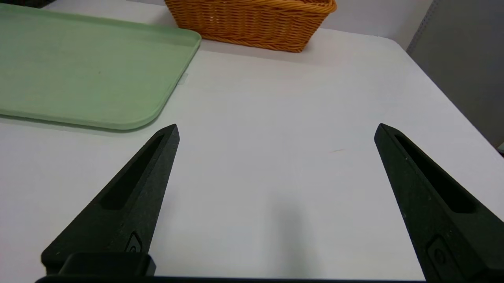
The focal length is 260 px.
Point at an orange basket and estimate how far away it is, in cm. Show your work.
Pixel: (273, 24)
Opposite edges: (178, 26), (319, 26)
Size in pixels = 319 − 178 = 141 px
Actual size ≈ 23.7 cm
Depth = focal length × actual size ÷ size in pixels = 260 × 23.7 ÷ 141 = 43.7 cm
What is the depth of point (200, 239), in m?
0.186
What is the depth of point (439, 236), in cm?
7.3
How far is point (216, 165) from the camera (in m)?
0.239
